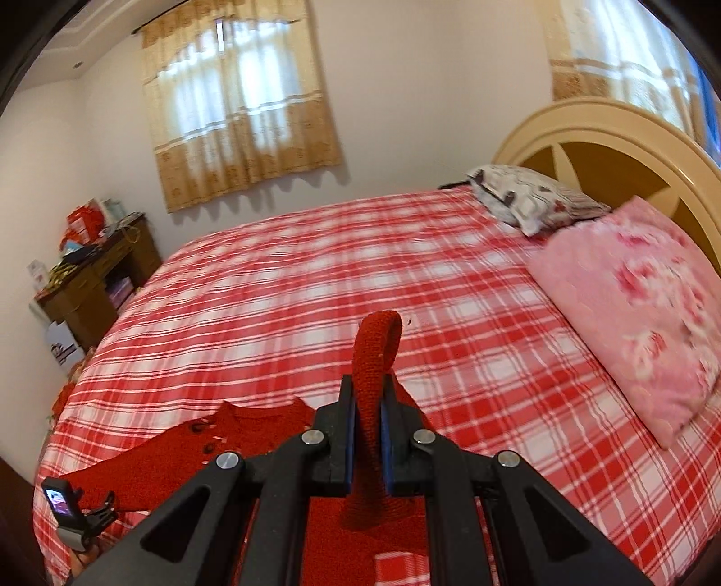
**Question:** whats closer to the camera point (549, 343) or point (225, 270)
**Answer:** Point (549, 343).

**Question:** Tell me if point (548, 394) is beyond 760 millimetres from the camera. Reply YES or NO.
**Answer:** NO.

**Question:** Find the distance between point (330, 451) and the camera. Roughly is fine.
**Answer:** 76 millimetres.

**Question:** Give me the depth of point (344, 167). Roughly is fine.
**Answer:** 1832 millimetres.

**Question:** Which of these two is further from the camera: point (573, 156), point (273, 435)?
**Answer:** Point (573, 156).

